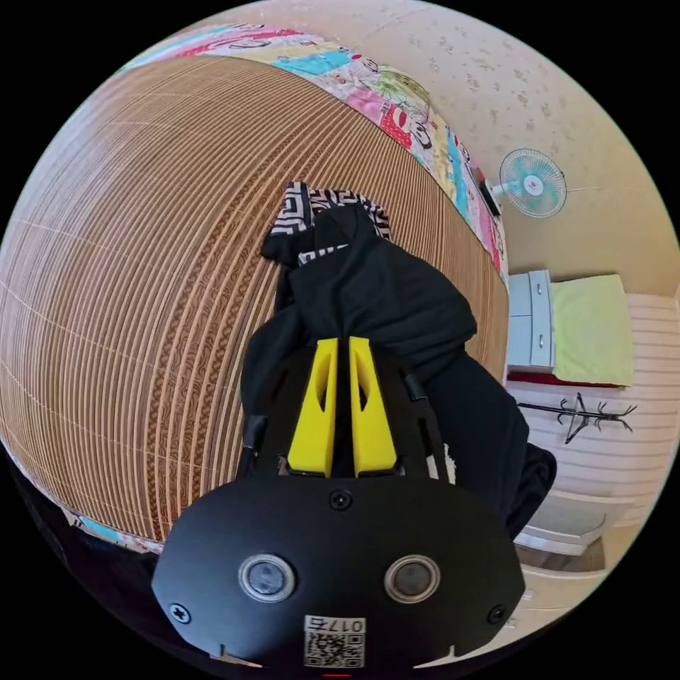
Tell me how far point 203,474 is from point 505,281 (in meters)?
1.29

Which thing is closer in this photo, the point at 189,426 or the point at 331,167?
the point at 189,426

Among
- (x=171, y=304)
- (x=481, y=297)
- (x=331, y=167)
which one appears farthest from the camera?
(x=481, y=297)

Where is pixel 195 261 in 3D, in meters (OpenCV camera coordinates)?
(-0.157, -0.092, 0.169)

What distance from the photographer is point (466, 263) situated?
507 mm

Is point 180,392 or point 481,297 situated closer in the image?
point 180,392

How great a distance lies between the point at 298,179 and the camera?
0.23m

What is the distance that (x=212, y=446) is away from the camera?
18.0 cm

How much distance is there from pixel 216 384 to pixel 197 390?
0.85 inches

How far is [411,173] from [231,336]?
0.56 meters

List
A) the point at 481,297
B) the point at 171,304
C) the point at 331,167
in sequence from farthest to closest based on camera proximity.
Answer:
the point at 481,297 → the point at 331,167 → the point at 171,304

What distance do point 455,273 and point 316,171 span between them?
0.41 metres

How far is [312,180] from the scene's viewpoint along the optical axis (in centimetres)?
23.7

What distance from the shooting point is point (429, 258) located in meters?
0.40

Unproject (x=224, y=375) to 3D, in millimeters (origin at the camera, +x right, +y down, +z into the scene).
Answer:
(-127, 30, 192)

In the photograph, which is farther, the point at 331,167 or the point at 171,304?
the point at 331,167

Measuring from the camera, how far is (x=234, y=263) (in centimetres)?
19.4

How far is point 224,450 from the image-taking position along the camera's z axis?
0.19 metres

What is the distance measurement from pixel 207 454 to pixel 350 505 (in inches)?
8.59

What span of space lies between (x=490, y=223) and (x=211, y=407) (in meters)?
1.25

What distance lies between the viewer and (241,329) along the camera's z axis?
0.665 ft

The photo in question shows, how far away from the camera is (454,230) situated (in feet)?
1.56

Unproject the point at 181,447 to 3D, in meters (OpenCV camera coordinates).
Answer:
(-0.176, 0.110, 0.160)
